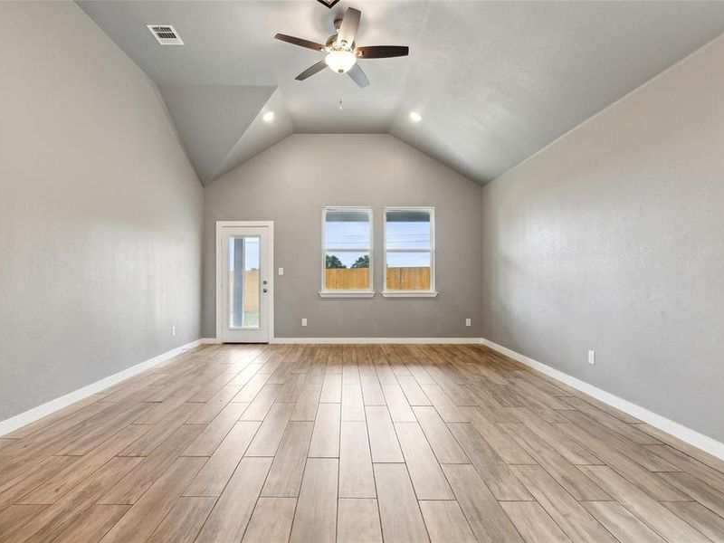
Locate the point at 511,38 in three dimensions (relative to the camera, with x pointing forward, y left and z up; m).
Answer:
(3.27, -1.25, 1.96)

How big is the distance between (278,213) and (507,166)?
141 inches

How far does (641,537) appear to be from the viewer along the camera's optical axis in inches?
64.1

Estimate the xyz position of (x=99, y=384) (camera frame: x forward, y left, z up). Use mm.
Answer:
(3499, 2498, -1068)

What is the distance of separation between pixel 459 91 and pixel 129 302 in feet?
14.2

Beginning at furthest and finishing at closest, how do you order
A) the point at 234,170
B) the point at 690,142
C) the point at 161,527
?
the point at 234,170, the point at 690,142, the point at 161,527

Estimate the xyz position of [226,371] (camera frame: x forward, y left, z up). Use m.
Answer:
(4.37, 1.58, -1.16)

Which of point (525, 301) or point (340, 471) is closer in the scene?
point (340, 471)

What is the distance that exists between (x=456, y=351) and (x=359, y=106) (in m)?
3.81

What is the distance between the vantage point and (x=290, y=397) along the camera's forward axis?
3431 millimetres

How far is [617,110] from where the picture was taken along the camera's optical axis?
10.9ft

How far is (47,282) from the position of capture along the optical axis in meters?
2.90

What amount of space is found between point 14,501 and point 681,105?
14.9 ft

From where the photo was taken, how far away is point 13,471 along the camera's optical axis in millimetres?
2007

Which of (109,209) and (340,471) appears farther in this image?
(109,209)

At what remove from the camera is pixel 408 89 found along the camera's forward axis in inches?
190

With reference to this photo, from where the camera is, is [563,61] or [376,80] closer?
[563,61]

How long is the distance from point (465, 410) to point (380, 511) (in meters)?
1.61

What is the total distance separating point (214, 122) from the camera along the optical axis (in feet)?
16.8

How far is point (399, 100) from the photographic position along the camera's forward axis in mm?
5205

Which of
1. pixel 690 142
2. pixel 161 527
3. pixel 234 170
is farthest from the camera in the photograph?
pixel 234 170

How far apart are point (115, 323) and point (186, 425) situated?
1.72 metres

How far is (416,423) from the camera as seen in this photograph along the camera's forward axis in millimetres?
2856
